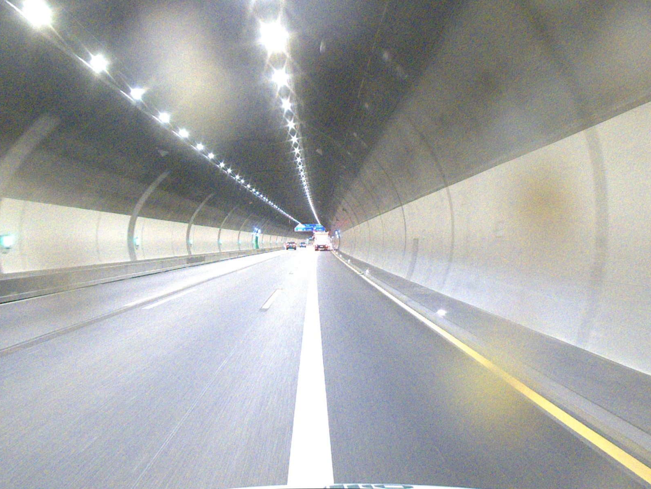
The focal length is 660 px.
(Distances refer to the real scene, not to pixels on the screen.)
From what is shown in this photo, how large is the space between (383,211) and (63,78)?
19.1 metres

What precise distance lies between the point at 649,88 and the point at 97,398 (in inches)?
268

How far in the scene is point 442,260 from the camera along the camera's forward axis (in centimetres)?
2038

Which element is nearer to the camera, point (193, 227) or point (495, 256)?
point (495, 256)

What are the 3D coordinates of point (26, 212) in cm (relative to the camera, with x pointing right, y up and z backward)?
(-1315, 135, -2888)

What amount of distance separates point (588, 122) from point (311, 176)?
52.5 meters

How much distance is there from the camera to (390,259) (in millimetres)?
33859

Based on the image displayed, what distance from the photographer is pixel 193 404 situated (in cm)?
603

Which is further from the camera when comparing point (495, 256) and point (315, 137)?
point (315, 137)

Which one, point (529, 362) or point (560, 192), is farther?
point (560, 192)

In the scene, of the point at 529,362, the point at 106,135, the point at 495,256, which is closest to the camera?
the point at 529,362

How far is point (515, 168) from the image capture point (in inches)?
503

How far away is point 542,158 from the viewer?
446 inches

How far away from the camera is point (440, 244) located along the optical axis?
21.2m

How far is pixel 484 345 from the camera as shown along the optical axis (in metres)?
9.59

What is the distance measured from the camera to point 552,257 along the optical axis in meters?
11.1

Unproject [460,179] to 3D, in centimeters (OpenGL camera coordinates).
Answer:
(356, 165, -1734)

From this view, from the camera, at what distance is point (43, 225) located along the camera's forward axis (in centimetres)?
3087

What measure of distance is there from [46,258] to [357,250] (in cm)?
3620

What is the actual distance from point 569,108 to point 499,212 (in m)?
4.88

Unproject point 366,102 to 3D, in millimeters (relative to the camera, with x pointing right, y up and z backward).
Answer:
(1376, 4529, -22003)

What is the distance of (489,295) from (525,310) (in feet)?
8.20

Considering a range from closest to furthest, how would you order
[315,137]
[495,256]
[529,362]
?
1. [529,362]
2. [495,256]
3. [315,137]
